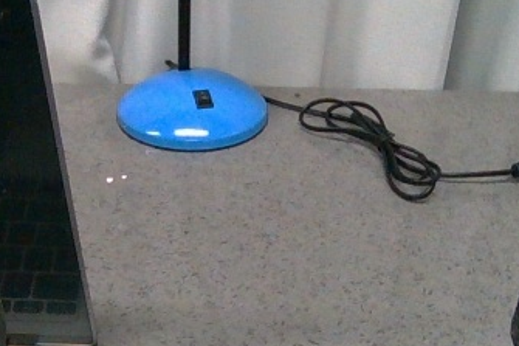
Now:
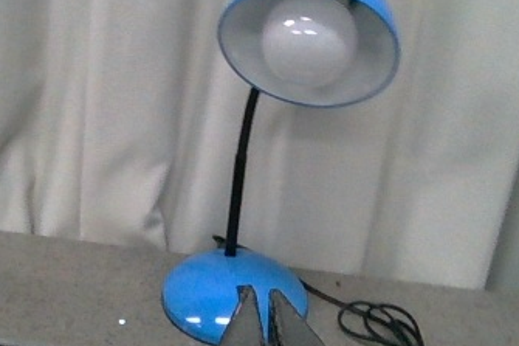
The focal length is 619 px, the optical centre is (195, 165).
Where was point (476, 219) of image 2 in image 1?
[431, 14]
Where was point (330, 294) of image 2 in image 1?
[290, 102]
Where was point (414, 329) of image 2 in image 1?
[376, 118]
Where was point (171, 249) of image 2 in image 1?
[123, 81]
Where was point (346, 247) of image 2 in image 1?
[302, 59]
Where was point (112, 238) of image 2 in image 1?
[60, 74]
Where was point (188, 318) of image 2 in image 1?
[145, 131]
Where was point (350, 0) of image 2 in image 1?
out of view
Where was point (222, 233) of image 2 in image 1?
[174, 53]
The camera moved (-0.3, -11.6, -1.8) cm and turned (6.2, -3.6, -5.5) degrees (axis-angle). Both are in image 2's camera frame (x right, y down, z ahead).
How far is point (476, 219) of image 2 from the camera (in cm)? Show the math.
Same point in image 1: (431, 14)
Lens distortion: small
Corrected for the turn = (431, 14) rotated by (-6.2, 3.6, 5.5) degrees = (482, 105)
Disparity in y = 105 - 219 = -114 px
Pixels from centre = 105 - 165 = -60 px
Depth = (focal length * move down - pixels from centre * move ahead) / disparity = (619 * (-11.6) - (-60) * (-1.8)) / (-114) = (-7180.4 - 108) / (-114) = -7288.4 / (-114) = 63.9 cm
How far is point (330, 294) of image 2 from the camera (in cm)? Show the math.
Same point in image 1: (290, 102)
Lens distortion: small
Corrected for the turn = (290, 102) rotated by (-6.2, 3.6, 5.5) degrees = (332, 180)
Disparity in y = 180 - 294 = -114 px
Pixels from centre = 180 - 165 = 15 px
Depth = (focal length * move down - pixels from centre * move ahead) / disparity = (619 * (-11.6) - 15 * (-1.8)) / (-114) = (-7180.4 - (-27)) / (-114) = -7153.4 / (-114) = 62.7 cm
